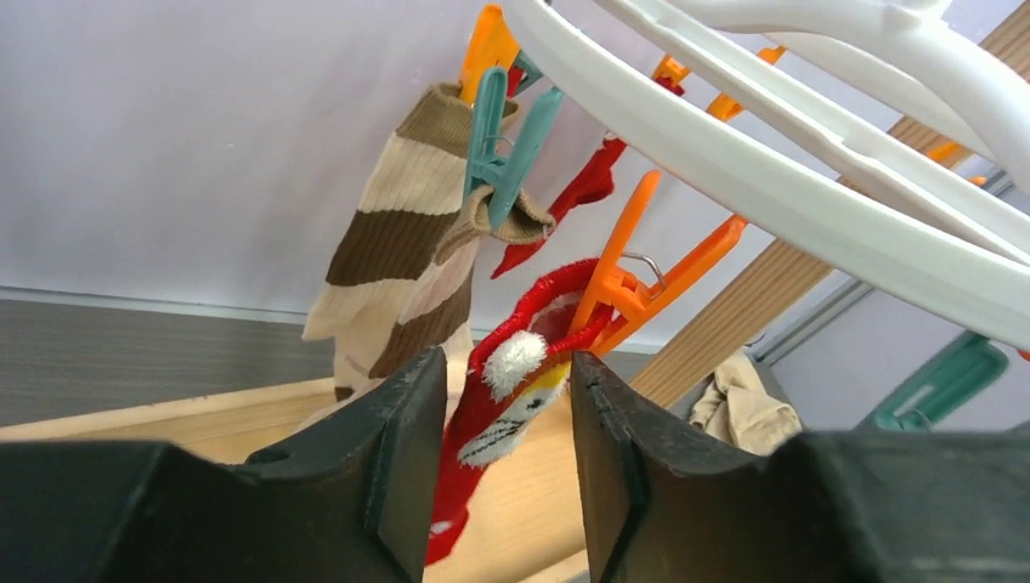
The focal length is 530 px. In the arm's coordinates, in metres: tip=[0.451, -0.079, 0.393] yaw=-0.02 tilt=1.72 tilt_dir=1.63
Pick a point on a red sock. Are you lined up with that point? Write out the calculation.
Red sock: pixel (535, 355)
Where the gripper would land if lowered straight down: below the picture
Offset right in the picture ≈ 0.012 m
Offset up in the picture ≈ 0.009 m
Picture right, in the arm's axes = (cos(yaw), sin(yaw)) = (cos(-0.02), sin(-0.02)) = (1.000, -0.020)
Picture up, in the arm's axes = (-sin(yaw), cos(yaw)) = (0.020, 1.000)
Move = offset right * picture right + offset up * picture up = 0.012 * (1.000, -0.020) + 0.009 * (0.020, 1.000) = (0.012, 0.009) m
New position = tip + move = (0.451, -0.079) + (0.012, 0.009) = (0.463, -0.070) m
Length of the move = sqrt(0.012^2 + 0.009^2) = 0.015 m
Lined up (within 0.02 m)? 0.015 < 0.02, so yes
